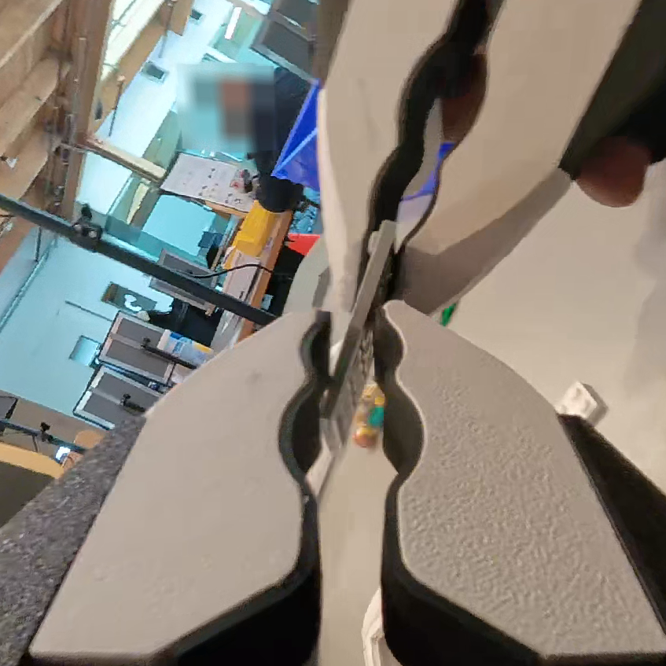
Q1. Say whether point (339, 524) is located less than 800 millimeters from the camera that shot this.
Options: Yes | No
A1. Yes

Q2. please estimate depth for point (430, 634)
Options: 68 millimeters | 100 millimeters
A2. 68 millimeters

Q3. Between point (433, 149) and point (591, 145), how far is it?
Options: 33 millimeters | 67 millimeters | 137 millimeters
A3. 67 millimeters

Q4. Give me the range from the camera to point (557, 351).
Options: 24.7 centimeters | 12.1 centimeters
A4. 24.7 centimeters

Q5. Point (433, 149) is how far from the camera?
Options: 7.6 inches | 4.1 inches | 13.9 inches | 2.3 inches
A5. 7.6 inches

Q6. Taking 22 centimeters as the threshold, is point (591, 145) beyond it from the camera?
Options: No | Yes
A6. No

